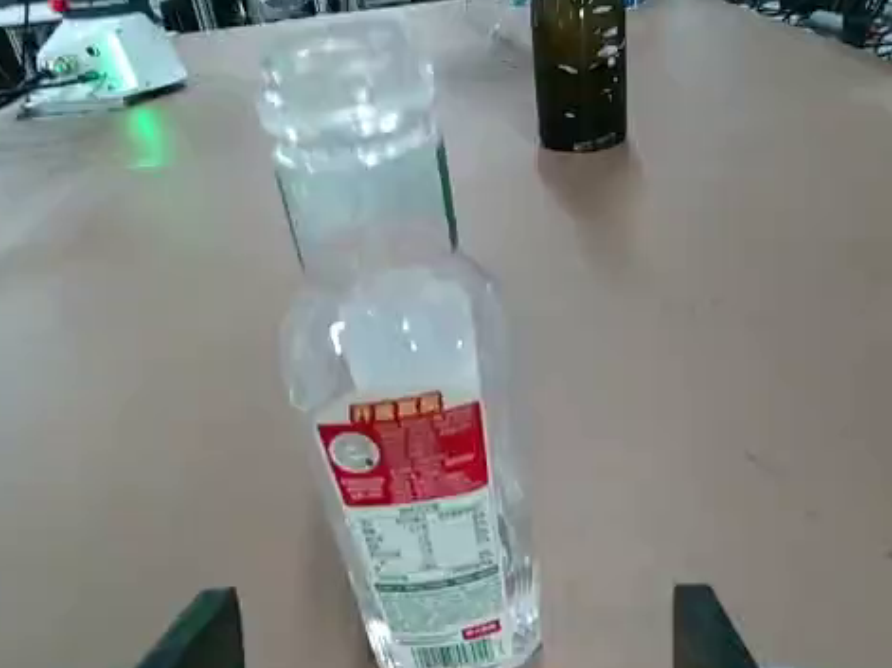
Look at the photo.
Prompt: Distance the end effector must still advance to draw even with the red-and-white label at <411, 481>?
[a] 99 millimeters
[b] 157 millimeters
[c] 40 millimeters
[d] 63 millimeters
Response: c

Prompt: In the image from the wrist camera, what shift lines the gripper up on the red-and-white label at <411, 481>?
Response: left 16 millimeters, then up 11 millimeters

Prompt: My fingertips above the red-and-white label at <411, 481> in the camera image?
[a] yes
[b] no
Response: b

